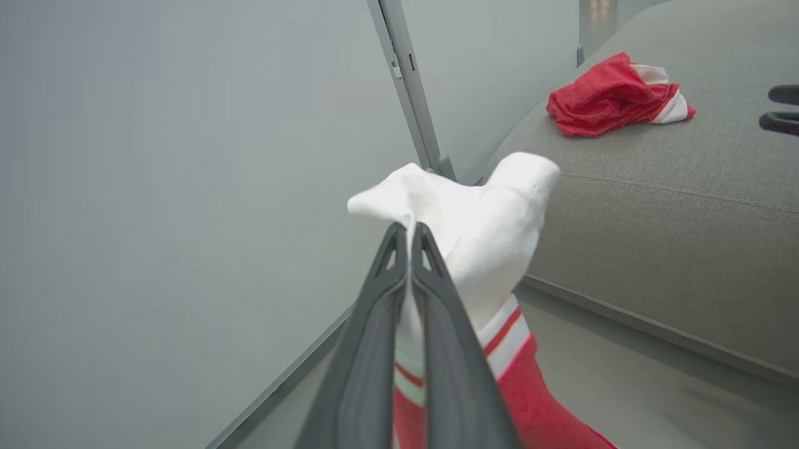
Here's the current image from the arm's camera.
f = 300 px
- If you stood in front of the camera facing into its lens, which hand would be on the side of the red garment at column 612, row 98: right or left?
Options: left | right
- left
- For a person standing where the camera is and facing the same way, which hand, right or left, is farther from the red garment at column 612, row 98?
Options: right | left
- left
